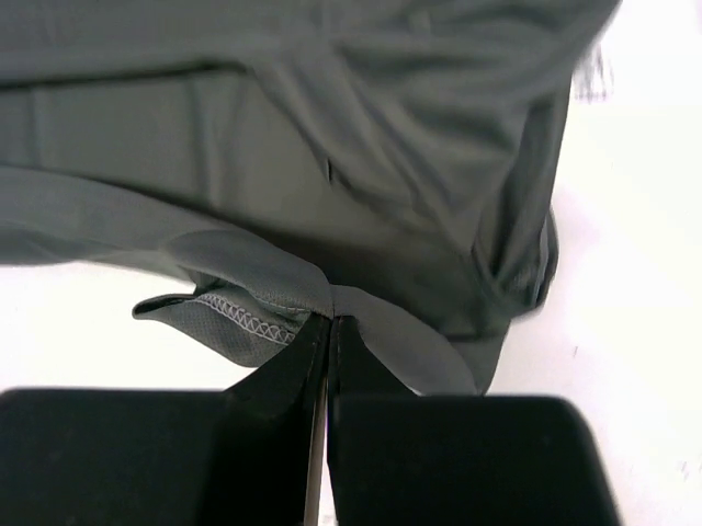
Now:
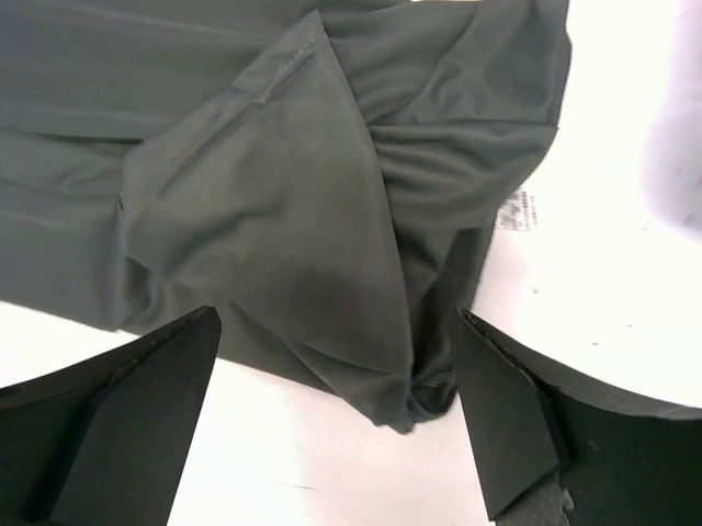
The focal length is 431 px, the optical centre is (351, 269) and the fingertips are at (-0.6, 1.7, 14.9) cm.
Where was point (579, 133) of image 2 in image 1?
out of view
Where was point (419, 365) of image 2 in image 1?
[500, 259]
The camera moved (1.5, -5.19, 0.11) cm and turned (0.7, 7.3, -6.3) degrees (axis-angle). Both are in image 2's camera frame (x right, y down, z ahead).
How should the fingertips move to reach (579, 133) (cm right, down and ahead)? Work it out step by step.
Same point in image 1: out of view, so can't triangulate
Depth by eye ~ 22.3 cm
Right of the camera ~ 12.0 cm
Down from the camera ~ -7.2 cm
From the fingertips = (right, down, depth) - fingertips = (12.0, -7.2, 22.3) - (-0.6, 1.7, 14.9) = (12.6, -8.9, 7.4) cm
Would closing now pinch that exact spot? no
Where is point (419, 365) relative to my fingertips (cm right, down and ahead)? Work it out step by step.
Same point in image 1: (500, 259)
Lens distortion: small
Corrected for the turn = (500, 259) rotated by (-0.7, -7.3, 6.3) degrees = (441, 277)
Shift in y = 277 - 365 = -88 px
Pixels from centre = 277 - 269 = 8 px
Depth = (focal length * move down - pixels from centre * move ahead) / shift = (431 * (-5.19) - 8 * 0.11) / (-88) = (-2236.89 - 0.88) / (-88) = -2237.77 / (-88) = 25.4 cm
Right of the camera = (x - centre x) * depth / focal length = (419 - 351) * 25.4 / 431 = 4.0 cm
Down from the camera = (y - centre y) * depth / focal length = (365 - 269) * 25.4 / 431 = 5.7 cm
From the fingertips = (right, down, depth) - fingertips = (4.0, 5.7, 25.4) - (-0.6, 1.7, 14.9) = (4.6, 4.0, 10.5) cm
Would closing now pinch that exact spot? no
